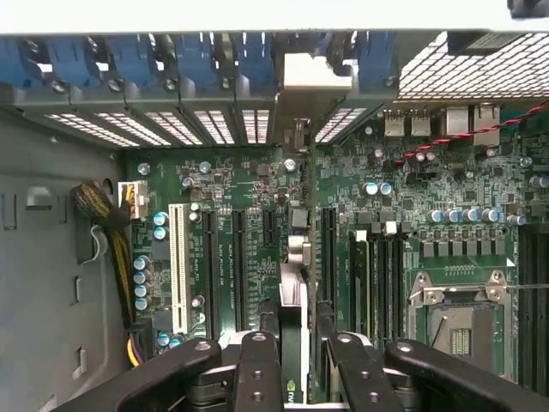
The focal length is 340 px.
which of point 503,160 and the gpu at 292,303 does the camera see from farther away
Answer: point 503,160
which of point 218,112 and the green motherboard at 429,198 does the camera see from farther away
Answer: green motherboard at 429,198
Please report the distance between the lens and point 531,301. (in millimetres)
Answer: 241
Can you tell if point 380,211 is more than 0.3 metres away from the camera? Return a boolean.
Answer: false
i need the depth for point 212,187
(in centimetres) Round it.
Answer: 23
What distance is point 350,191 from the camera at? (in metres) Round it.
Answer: 0.24
